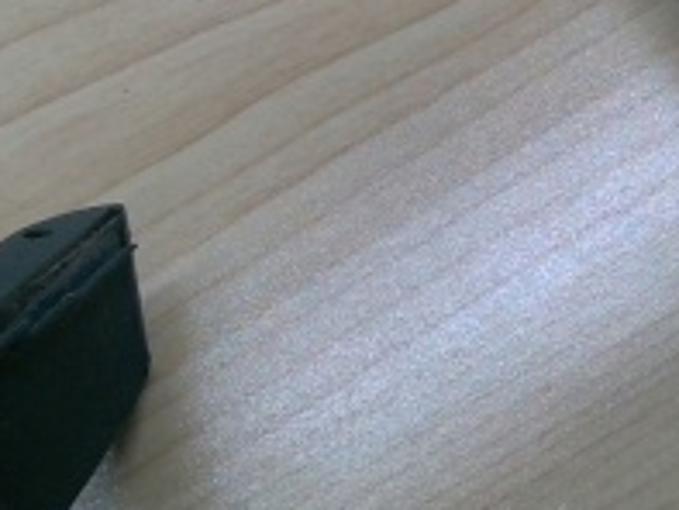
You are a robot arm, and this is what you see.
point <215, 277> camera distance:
10.8cm
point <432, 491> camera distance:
9.4cm
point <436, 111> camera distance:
11.5cm
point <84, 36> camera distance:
12.7cm
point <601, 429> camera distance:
9.4cm
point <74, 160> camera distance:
11.8cm
